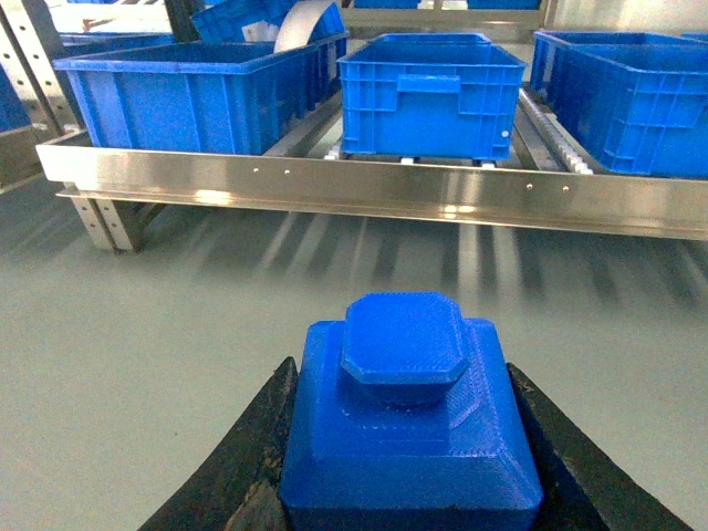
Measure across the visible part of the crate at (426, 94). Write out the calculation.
True span ≈ 29.4 cm
Edges: (343, 90), (517, 99)
Apparent span = √((517 - 343)² + (99 - 90)²) = 174 px
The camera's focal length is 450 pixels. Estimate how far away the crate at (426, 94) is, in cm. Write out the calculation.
Depth = focal length × true span / apparent span = 450 × 29.4 / 174 = 76.0 cm
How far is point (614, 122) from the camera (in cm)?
73.7
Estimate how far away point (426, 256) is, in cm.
114.5
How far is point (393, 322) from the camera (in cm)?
7.7
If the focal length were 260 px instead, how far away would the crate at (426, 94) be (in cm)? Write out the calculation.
Depth = focal length × true span / apparent span = 260 × 29.4 / 174 = 43.9 cm
